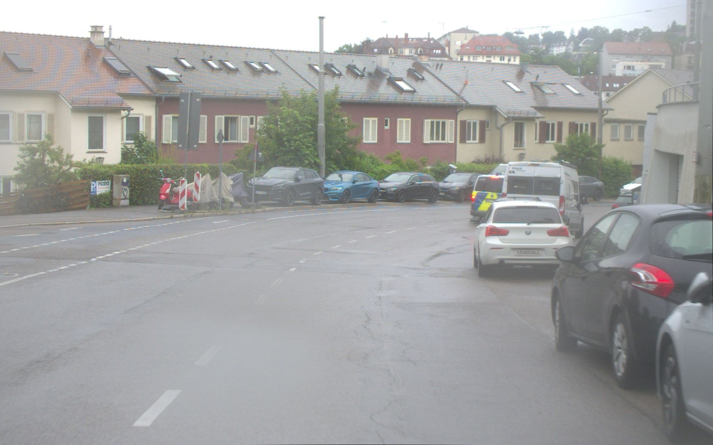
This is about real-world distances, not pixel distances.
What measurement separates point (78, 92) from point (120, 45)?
749cm

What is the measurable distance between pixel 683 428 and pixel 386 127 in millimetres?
68095

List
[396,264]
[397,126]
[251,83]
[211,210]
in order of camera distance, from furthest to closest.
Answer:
1. [397,126]
2. [251,83]
3. [211,210]
4. [396,264]

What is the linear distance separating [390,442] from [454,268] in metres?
17.8

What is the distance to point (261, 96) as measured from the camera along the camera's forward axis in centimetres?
6844

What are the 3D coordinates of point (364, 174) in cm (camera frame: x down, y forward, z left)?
(-193, 5708, -47)

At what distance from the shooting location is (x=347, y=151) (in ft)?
203

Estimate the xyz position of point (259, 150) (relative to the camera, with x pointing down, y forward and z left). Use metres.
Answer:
(-3.18, 60.60, 4.53)

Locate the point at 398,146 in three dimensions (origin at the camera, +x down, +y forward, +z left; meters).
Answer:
(-4.25, 76.17, -2.66)

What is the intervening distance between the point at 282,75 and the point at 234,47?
348cm

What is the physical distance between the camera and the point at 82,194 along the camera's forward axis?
45.4 metres

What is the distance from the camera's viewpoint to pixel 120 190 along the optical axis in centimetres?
4556

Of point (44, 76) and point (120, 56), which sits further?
point (120, 56)

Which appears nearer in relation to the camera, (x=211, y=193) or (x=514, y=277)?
(x=514, y=277)

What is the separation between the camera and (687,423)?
754 centimetres

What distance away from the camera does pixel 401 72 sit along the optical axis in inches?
3122

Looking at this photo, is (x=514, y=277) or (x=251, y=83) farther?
(x=251, y=83)

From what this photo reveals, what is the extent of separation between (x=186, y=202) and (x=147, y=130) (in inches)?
696

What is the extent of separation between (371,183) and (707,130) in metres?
31.5

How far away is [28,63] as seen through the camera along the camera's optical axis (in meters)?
60.1

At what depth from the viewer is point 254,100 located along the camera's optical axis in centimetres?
6842

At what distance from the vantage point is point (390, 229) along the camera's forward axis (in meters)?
40.9

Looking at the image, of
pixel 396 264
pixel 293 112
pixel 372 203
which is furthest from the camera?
pixel 293 112
